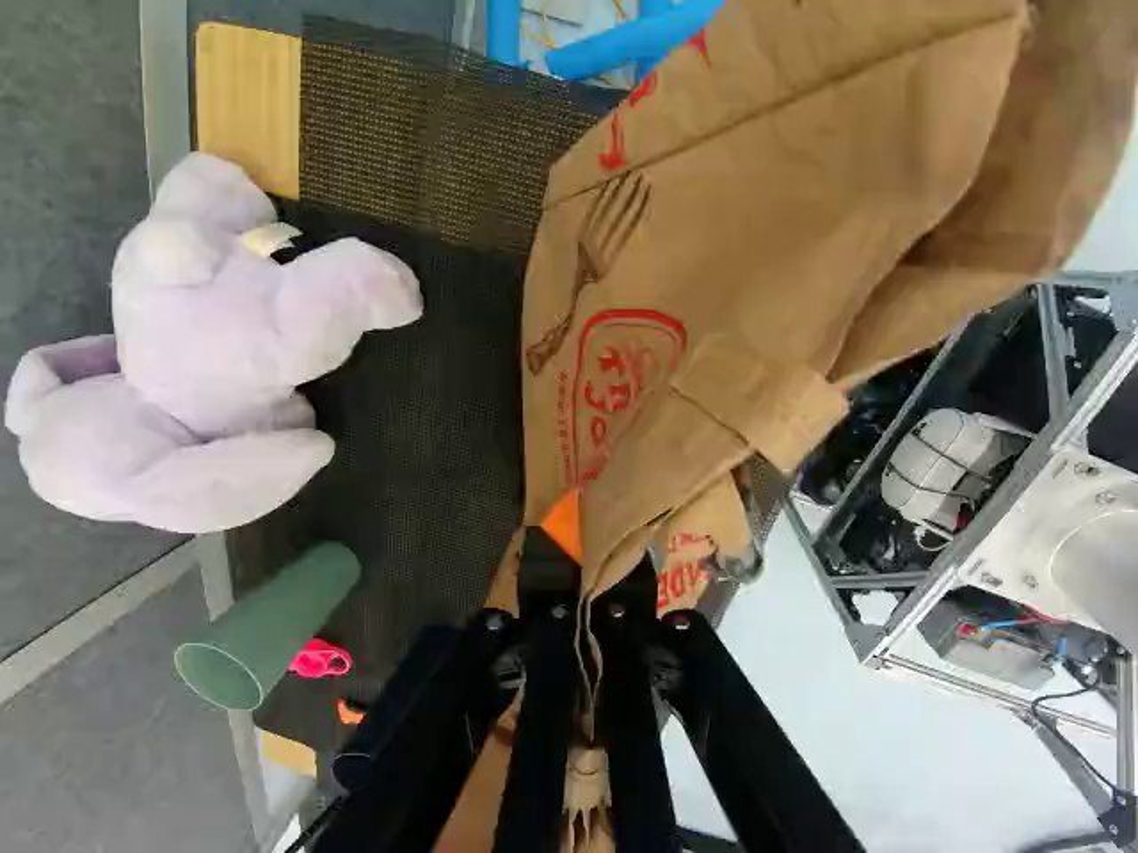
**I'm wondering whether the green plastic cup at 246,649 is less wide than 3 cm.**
no

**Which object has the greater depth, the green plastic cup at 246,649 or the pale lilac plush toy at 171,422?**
I think the green plastic cup.

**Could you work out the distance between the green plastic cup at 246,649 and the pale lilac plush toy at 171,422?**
0.21 m

